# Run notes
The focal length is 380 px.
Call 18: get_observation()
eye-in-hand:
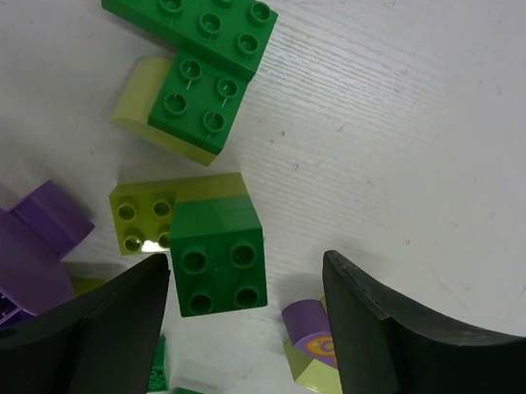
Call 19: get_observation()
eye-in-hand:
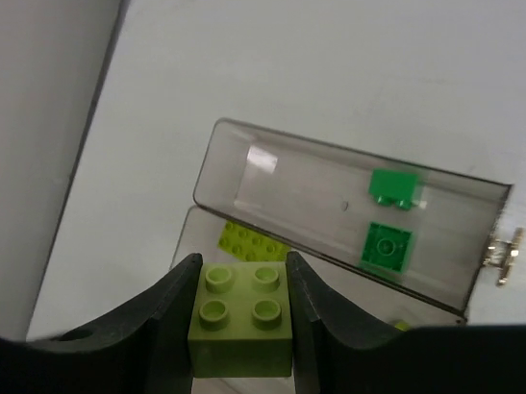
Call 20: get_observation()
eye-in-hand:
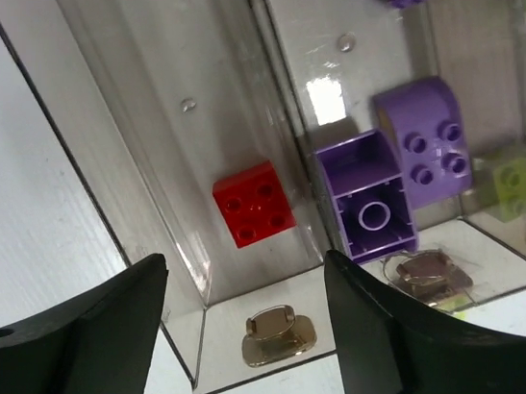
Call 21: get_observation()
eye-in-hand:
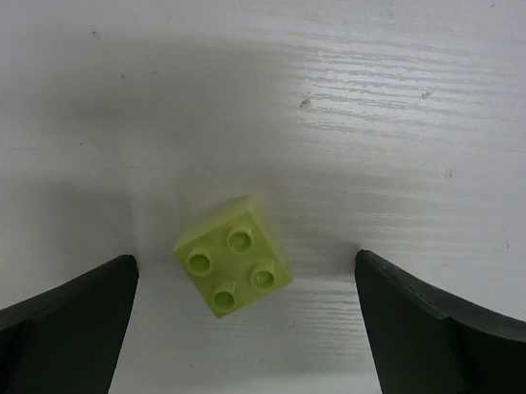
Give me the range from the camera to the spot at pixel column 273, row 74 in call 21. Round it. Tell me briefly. The spot at pixel column 273, row 74 in call 21 sits about 5 inches away.
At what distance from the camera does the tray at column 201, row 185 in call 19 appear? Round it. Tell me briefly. Estimated at 13 inches.
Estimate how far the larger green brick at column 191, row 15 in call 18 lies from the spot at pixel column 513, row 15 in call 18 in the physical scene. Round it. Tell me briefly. Straight line: 6 inches.
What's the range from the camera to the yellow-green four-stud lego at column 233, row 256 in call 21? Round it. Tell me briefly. Looks like 5 inches.
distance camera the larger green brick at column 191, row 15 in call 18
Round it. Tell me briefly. 6 inches.
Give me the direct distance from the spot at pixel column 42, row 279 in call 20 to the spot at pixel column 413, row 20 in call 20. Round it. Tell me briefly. Around 9 inches.
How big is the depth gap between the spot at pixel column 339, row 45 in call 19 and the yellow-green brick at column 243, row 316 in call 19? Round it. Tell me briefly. 9 inches more distance.
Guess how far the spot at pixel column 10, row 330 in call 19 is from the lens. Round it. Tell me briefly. I'd say 24 inches.
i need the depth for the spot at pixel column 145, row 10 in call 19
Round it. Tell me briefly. That's 20 inches.
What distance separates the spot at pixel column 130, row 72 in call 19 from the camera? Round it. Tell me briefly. About 19 inches from the camera.
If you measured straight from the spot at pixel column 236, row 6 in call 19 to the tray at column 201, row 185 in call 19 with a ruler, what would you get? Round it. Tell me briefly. Around 8 inches, point to point.
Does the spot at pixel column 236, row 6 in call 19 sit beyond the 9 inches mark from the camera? Yes.
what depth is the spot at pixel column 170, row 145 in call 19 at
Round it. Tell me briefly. I'd say 17 inches.
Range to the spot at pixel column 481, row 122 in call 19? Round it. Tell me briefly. 11 inches or so.
